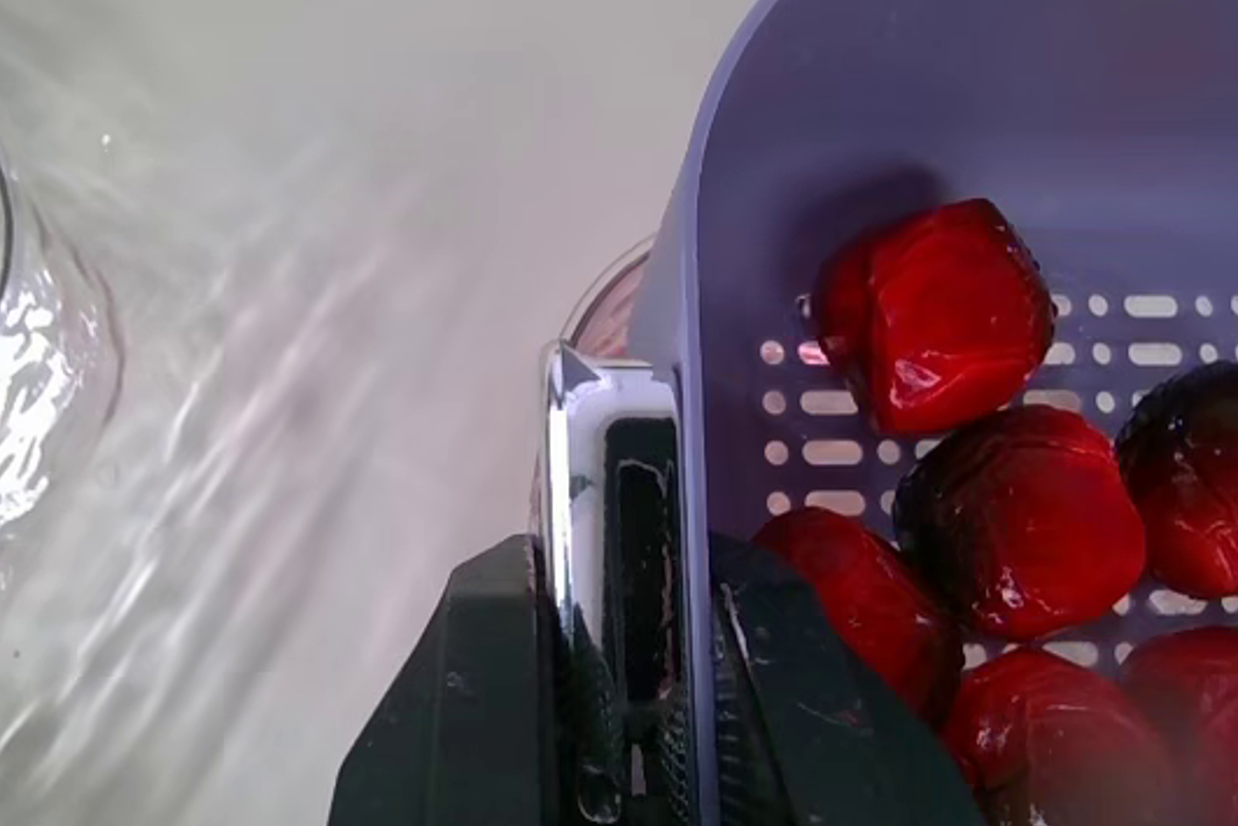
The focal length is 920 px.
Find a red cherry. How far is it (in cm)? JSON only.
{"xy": [933, 311], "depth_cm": 11.9}
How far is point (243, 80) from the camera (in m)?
0.240
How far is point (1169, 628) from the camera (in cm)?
13.3
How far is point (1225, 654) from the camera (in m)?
0.125
